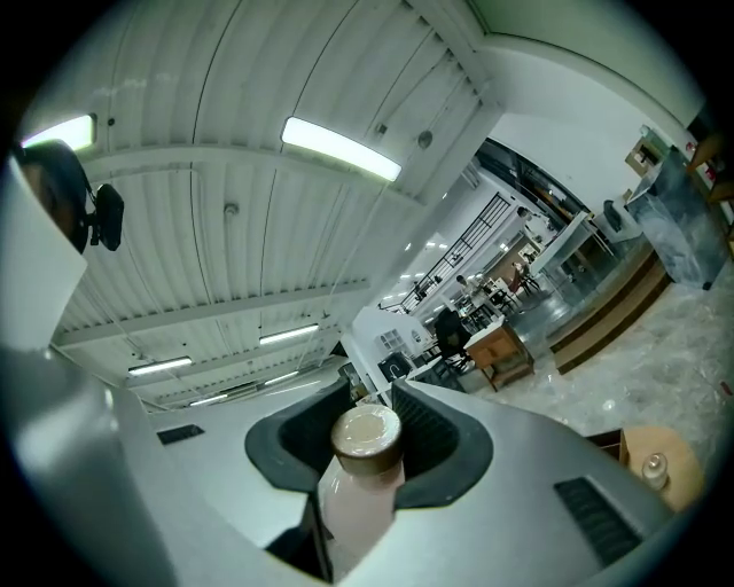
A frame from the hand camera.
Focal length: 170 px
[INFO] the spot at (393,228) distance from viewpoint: 272.8 centimeters
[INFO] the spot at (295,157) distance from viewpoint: 112.8 centimeters
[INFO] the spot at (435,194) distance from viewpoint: 226.7 centimeters
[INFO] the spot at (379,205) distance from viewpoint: 216.9 centimeters
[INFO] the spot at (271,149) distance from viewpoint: 102.5 centimeters
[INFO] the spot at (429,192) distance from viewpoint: 228.7 centimeters
